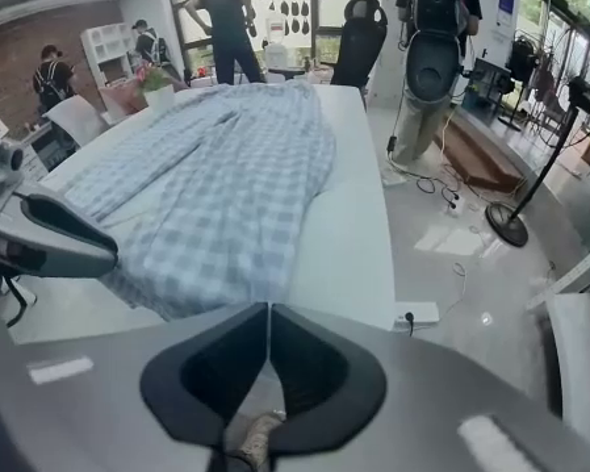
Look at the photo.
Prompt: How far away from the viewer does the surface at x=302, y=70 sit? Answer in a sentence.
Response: It's about 88 centimetres away.

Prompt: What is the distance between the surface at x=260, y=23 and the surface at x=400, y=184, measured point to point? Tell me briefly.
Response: 349 centimetres or so.

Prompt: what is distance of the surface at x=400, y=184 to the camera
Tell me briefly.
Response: Looks like 140 centimetres.

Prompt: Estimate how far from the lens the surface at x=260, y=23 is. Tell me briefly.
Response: About 215 centimetres.

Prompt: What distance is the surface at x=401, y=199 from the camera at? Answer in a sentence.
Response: That's 131 centimetres.

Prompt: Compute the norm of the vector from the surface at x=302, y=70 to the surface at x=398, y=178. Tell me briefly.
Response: Approximately 104 centimetres.

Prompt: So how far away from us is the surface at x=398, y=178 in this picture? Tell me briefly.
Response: Close to 142 centimetres.

